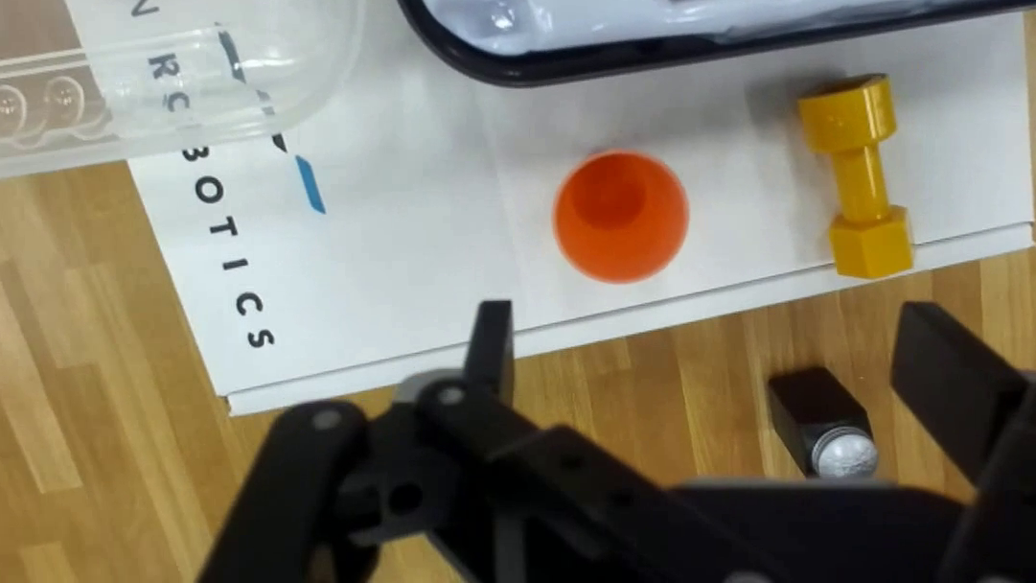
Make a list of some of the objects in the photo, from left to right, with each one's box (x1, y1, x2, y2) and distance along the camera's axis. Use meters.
- orange cup: [553, 150, 688, 284]; 0.261 m
- yellow plastic bolt: [798, 75, 913, 279]; 0.231 m

